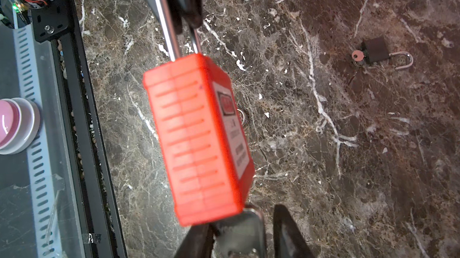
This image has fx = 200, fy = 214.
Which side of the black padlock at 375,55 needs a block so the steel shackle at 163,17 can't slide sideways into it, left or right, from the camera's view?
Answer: Left.
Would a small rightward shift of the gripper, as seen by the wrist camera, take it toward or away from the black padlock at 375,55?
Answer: Toward.
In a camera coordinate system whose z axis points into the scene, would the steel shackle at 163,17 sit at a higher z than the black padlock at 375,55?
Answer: No.
